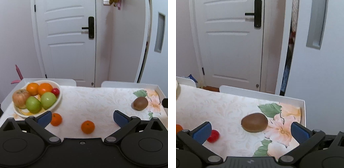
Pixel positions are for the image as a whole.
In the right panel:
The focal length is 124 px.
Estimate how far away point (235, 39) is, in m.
1.161
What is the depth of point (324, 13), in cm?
23.4
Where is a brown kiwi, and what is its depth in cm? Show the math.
Location: (254, 122)
Endpoints: (241, 124), (268, 121)
Size in the image = sqrt((268 - 241)^2 + (124 - 121)^2) = 27 px
Actual size: about 6.7 cm
Distance from the camera = focal length * actual size / size in the image = 124 * 6.7 / 27 = 30.8 cm
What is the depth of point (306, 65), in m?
0.349
